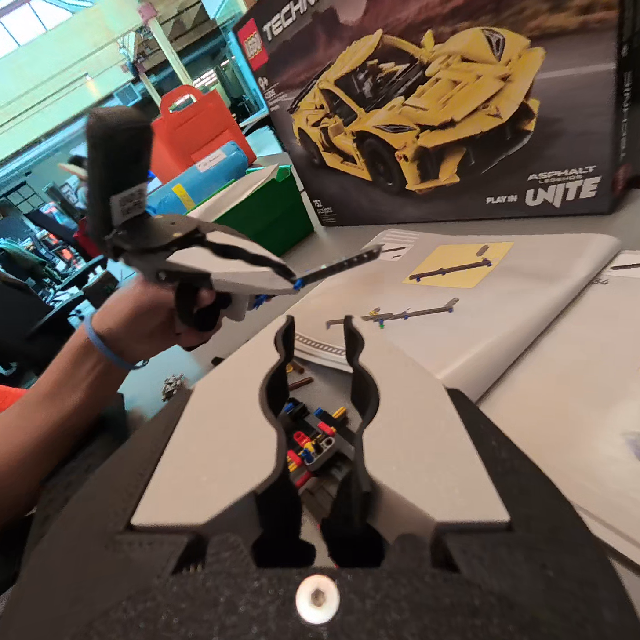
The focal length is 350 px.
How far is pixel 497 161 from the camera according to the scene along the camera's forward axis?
33.4cm

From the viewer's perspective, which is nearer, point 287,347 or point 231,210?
point 287,347

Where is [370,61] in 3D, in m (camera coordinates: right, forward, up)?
(0.048, 0.361, 0.240)

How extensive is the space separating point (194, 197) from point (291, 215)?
77.5cm

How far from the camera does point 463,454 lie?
7.3cm

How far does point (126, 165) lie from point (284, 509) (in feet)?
0.887

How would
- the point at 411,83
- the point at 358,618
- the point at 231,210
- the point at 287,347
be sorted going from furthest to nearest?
1. the point at 231,210
2. the point at 411,83
3. the point at 287,347
4. the point at 358,618

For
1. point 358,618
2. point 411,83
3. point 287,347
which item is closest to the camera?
point 358,618

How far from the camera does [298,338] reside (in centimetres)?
37.1

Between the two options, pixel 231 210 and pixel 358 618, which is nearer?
pixel 358 618

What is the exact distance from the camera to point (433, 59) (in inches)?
12.59

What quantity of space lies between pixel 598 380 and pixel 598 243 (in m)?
0.116

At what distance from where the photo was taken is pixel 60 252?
16.943ft

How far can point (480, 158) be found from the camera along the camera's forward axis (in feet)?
1.124

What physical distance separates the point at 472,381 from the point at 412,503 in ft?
0.548

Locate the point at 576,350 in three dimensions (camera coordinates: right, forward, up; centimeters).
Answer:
(15.6, 21.2, -2.0)

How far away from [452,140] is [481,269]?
0.429 feet

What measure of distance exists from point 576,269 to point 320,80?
1.079 ft

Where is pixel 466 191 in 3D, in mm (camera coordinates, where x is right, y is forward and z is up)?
(149, 373, 127)

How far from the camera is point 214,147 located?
1.364 metres

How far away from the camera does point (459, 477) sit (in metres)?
0.068

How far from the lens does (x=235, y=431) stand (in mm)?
80
